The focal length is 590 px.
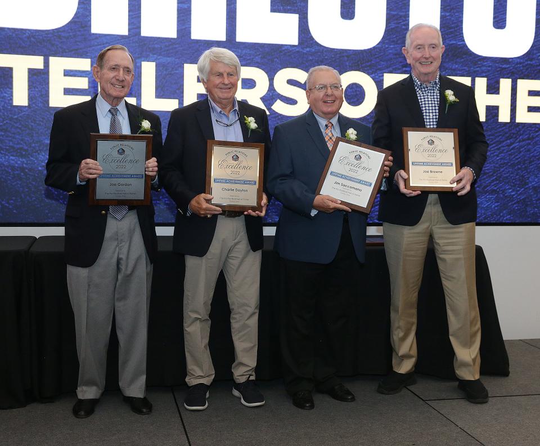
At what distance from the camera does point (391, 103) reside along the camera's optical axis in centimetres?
310

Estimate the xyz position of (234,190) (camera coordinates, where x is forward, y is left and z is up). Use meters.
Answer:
(2.77, 0.17, 0.15)

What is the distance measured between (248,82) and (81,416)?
2305 millimetres

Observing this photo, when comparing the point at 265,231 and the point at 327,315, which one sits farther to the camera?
the point at 265,231

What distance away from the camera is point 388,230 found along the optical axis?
318cm

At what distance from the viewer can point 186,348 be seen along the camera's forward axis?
2988mm

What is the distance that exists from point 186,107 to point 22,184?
54.1 inches

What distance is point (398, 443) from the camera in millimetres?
2619

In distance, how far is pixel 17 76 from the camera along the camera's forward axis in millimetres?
3592

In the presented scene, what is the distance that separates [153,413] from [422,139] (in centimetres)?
190

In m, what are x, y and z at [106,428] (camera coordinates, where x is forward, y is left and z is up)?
(2.73, 0.76, -0.94)

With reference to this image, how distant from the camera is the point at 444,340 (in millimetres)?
3512

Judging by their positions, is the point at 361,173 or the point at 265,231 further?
the point at 265,231

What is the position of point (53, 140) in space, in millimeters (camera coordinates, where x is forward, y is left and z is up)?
(2734, 1001, 380)

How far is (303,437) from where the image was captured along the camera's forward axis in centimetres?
267

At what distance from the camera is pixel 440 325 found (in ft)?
11.5

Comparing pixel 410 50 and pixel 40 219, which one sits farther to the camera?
pixel 40 219

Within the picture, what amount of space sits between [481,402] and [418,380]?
436 mm

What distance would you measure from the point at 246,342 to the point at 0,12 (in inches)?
96.5

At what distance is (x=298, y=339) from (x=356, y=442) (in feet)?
2.02

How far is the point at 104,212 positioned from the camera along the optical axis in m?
2.70
